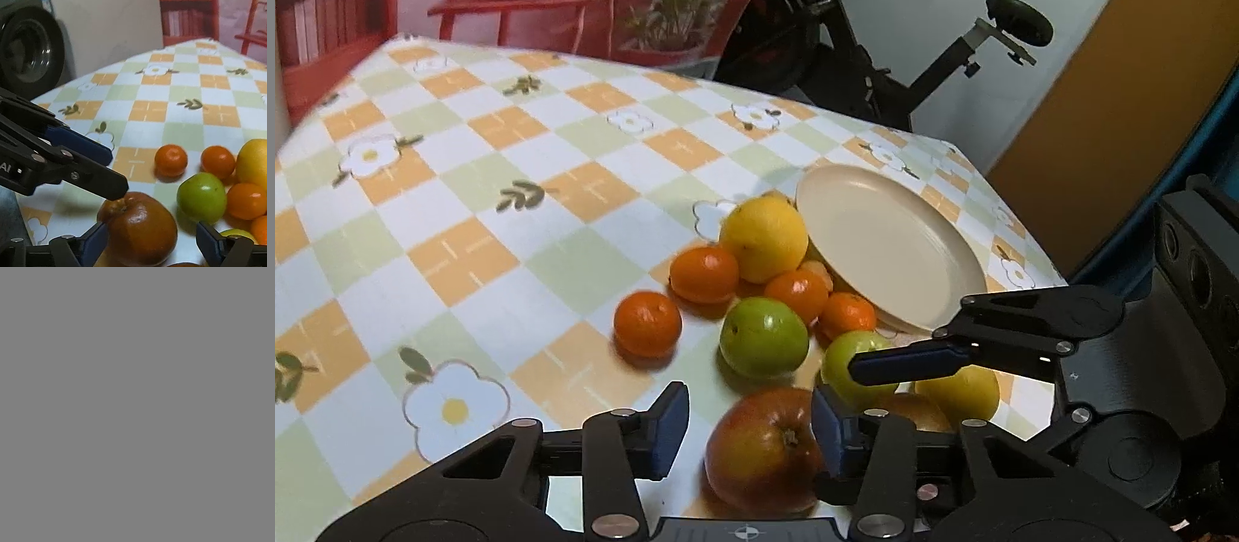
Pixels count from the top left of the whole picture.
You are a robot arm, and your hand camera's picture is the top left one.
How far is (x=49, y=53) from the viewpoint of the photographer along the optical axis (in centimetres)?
112.5

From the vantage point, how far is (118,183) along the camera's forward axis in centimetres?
14.5

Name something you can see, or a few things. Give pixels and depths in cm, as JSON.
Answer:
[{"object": "yellow citrus", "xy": [265, 165], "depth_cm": 19.1}, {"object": "red-brown apple", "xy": [142, 230], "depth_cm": 14.9}, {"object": "green apple", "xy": [202, 198], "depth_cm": 18.2}]

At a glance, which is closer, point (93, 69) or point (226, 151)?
point (226, 151)

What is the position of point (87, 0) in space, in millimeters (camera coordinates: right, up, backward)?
(-251, 720, -1072)

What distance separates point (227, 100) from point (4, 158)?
1.124 ft

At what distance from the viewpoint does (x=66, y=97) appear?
431 millimetres

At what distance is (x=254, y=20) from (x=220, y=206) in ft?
2.582

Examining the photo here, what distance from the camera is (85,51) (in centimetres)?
128.3

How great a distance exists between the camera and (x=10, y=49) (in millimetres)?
975

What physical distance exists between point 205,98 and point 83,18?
1.051 metres

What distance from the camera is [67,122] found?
0.364m

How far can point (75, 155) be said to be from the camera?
131 millimetres

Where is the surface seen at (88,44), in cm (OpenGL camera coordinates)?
(-25.9, 51.7, -124.7)

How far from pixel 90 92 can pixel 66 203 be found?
0.239 metres

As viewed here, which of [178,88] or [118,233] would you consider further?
[178,88]

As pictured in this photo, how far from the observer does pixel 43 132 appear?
186 millimetres

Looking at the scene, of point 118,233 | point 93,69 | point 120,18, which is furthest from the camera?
point 93,69
